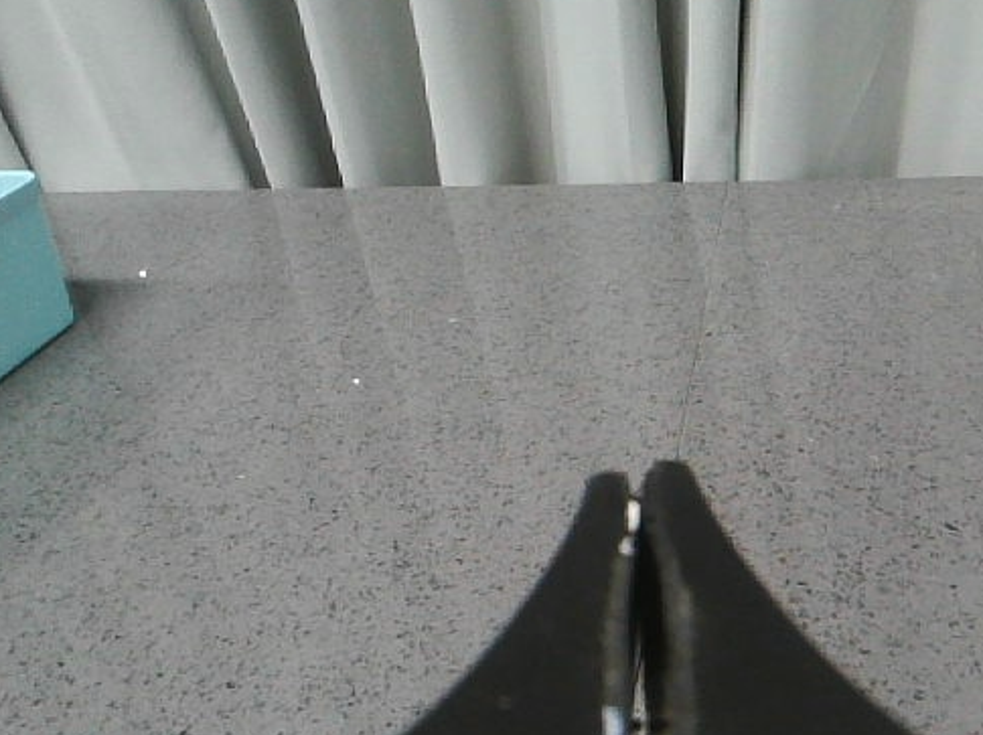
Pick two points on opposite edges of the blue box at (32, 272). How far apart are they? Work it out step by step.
Physical size ≈ 11.1 cm
Edges: (32, 175), (32, 355)
Size in pixels = 355 − 175 = 180 px
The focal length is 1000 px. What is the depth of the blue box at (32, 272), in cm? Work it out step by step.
Distance = focal length × physical size / size in pixels = 1000 × 11.1 / 180 = 61.7 cm
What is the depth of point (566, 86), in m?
0.748
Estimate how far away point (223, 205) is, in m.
0.797
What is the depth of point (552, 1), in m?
0.717
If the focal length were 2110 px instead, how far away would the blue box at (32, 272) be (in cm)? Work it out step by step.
Distance = focal length × physical size / size in pixels = 2110 × 11.1 / 180 = 130.1 cm
